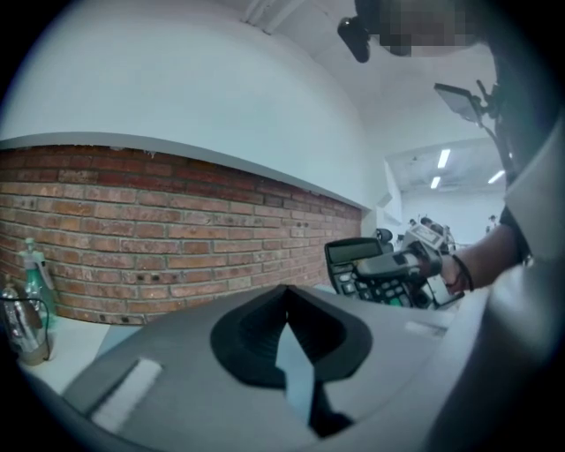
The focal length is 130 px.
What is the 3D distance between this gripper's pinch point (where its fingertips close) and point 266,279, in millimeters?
608

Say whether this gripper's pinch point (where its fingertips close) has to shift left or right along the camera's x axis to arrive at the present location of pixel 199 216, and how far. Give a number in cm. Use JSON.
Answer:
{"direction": "left", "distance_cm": 34.3}

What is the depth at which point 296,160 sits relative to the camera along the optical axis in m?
0.625

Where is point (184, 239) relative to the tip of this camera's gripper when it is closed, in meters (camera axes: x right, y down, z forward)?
(-0.385, 0.010, 0.327)

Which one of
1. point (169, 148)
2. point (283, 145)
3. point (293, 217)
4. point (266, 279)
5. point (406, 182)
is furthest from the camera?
point (406, 182)

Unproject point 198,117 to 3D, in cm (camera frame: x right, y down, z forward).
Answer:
(-29.4, -35.9, 33.8)

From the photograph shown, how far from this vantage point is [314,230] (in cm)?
92.3

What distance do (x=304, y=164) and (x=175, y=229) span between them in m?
0.651

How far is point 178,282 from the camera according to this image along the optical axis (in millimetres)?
408

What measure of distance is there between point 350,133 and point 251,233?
139.4 cm

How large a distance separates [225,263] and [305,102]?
3.496ft

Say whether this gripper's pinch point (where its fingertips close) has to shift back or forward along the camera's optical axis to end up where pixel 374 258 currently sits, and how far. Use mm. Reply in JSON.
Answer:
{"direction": "forward", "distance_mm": 68}

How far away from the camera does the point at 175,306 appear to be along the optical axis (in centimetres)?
38.5

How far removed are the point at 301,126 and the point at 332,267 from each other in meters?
0.773

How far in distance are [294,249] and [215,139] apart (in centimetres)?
67.0

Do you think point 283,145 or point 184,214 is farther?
point 283,145

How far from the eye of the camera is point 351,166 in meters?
1.084

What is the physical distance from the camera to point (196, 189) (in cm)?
46.5

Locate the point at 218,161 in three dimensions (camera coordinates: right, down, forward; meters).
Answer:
(-0.256, -0.237, 0.461)

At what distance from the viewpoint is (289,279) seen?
0.762 m

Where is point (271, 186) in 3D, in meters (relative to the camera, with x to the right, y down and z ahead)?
(-0.070, -0.194, 0.696)

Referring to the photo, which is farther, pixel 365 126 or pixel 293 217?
pixel 365 126

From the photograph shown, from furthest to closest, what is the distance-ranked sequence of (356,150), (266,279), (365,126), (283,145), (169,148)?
1. (365,126)
2. (356,150)
3. (266,279)
4. (283,145)
5. (169,148)

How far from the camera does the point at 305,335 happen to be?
8.1cm

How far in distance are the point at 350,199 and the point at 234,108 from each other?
99.6 cm

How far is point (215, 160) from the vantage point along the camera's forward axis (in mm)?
445

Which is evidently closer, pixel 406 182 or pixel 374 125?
pixel 374 125
